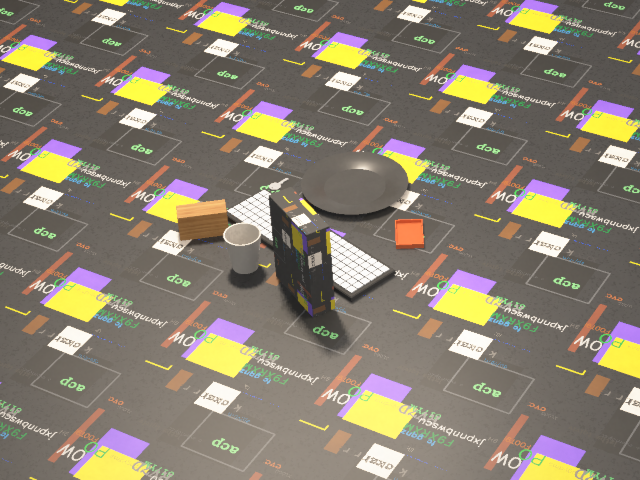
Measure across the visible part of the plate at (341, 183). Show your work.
True size ≈ 24.4 cm
Opposite edges: (301, 183), (407, 183)
Size in pixels = 407 − 301 = 106 px
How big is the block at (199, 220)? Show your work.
True size ≈ 10.6 cm
Opposite edges: (178, 223), (226, 217)
Size in pixels = √((226 − 178)² + (223 − 217)²) = 48 px
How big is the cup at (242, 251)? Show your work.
True size ≈ 10.9 cm
Opposite edges: (242, 223), (242, 273)
Size in pixels = 273 − 223 = 50 px
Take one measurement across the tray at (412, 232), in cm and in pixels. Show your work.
True size ≈ 5.7 cm
Opposite edges: (396, 234), (422, 232)
Size in pixels = √((422 − 396)² + (234 − 232)²) = 26 px
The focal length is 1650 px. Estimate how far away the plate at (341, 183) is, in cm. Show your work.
Depth = focal length × true size / size in pixels = 1650 × 24.4 / 106 = 379.8 cm
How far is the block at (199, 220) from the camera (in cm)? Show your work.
Depth = focal length × true size / size in pixels = 1650 × 10.6 / 48 = 364.4 cm
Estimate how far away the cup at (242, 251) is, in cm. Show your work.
Depth = focal length × true size / size in pixels = 1650 × 10.9 / 50 = 359.7 cm
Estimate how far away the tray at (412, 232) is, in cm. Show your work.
Depth = focal length × true size / size in pixels = 1650 × 5.7 / 26 = 361.7 cm
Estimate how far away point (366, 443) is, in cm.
313.6
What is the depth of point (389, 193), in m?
3.751
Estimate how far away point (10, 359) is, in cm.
338.9
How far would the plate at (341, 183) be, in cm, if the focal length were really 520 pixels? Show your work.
Depth = focal length × true size / size in pixels = 520 × 24.4 / 106 = 119.7 cm
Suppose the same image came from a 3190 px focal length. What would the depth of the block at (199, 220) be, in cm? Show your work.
Depth = focal length × true size / size in pixels = 3190 × 10.6 / 48 = 704.5 cm
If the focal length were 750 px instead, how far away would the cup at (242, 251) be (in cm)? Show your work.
Depth = focal length × true size / size in pixels = 750 × 10.9 / 50 = 163.5 cm
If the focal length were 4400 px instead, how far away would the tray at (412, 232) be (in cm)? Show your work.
Depth = focal length × true size / size in pixels = 4400 × 5.7 / 26 = 964.6 cm
